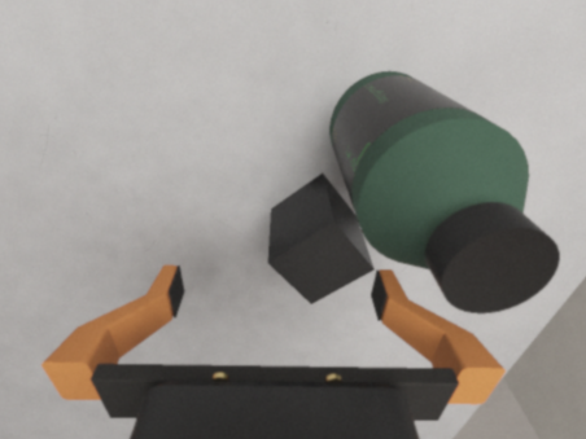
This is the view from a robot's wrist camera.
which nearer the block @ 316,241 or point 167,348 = The block @ 316,241.
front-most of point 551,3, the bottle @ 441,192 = The bottle @ 441,192.
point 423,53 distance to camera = 18.3 cm.
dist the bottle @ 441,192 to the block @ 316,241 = 8.1 cm.
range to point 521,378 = 67.1 cm.
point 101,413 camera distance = 36.0 cm.
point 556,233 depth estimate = 24.8 cm.
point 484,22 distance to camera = 17.6 cm.
